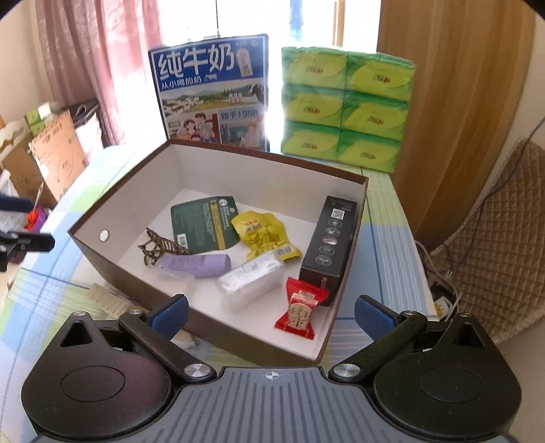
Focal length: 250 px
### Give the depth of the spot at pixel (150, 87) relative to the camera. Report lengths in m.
1.184

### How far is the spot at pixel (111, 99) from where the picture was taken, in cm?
116.3

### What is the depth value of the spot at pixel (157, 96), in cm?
41.3

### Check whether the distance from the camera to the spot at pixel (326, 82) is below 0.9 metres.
Yes.

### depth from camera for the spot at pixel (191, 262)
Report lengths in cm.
35.0

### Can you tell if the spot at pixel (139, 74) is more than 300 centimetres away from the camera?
No.

